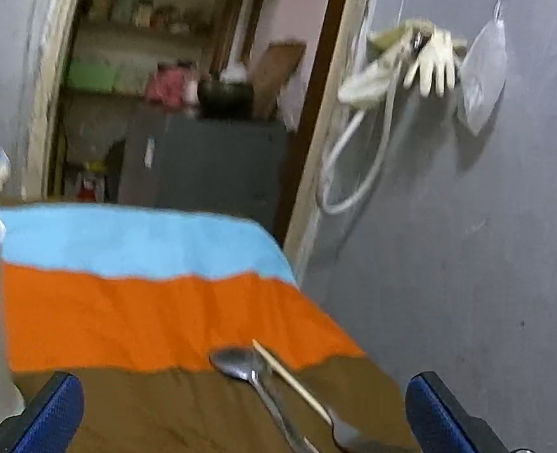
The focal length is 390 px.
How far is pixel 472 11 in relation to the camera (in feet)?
2.475

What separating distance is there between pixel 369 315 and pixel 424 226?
0.960ft

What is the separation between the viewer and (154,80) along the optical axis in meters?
1.762

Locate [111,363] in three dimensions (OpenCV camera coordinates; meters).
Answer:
(-0.121, 0.099, 0.252)

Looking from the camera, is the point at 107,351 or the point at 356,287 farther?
the point at 356,287

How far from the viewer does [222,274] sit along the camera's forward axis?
0.443 metres

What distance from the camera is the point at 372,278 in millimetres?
1021

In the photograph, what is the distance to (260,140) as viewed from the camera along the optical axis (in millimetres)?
1351

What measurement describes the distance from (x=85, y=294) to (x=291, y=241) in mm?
844

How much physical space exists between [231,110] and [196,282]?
3.674 ft

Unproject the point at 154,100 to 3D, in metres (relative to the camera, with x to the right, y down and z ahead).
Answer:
(-0.579, -0.616, 1.735)

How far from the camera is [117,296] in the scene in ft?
1.122

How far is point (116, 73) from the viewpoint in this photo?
1.841 metres

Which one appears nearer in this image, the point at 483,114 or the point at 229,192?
the point at 483,114

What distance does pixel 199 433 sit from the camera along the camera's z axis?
214mm

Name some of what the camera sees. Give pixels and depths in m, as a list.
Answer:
- single chopstick (303, 392): 0.278 m
- striped cloth (175, 306): 0.357 m

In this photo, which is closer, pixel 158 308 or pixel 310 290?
pixel 158 308

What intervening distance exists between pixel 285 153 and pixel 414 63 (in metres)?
0.711
